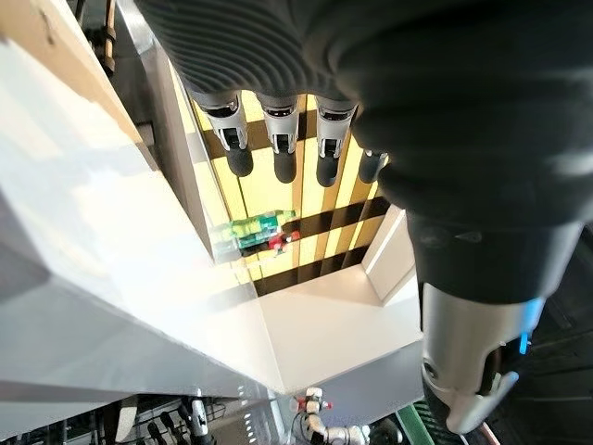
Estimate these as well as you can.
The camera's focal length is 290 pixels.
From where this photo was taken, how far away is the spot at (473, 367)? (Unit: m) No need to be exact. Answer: About 0.10 m.
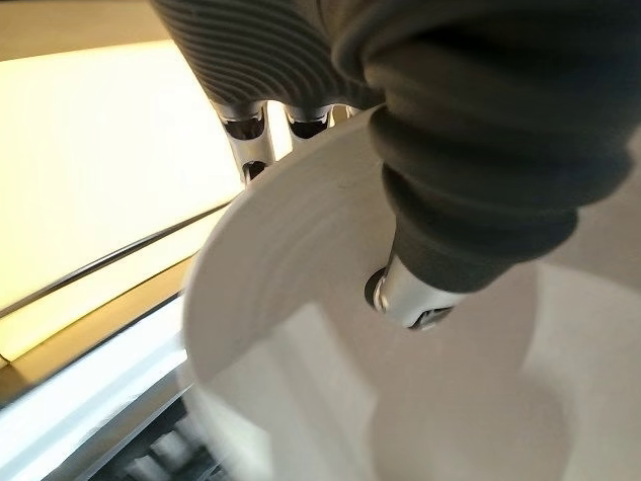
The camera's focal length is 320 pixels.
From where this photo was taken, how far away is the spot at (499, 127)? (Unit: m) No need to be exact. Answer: About 0.05 m.
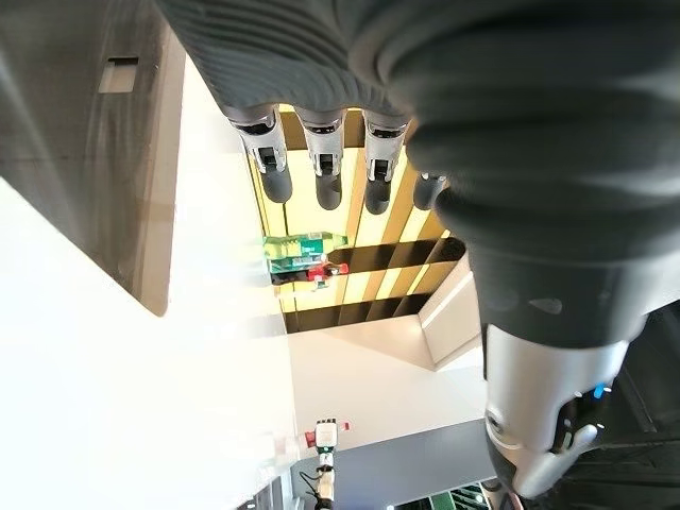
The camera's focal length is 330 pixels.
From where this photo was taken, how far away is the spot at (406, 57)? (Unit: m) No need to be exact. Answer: About 0.06 m.
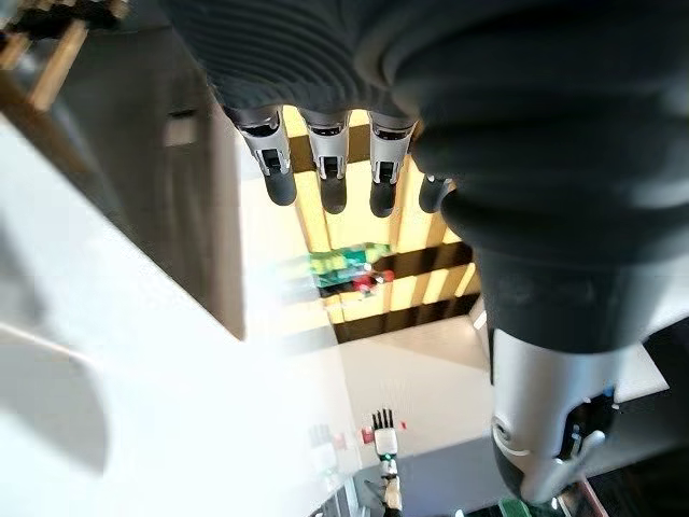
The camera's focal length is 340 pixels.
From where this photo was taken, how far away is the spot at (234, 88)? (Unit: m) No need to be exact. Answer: About 0.09 m.
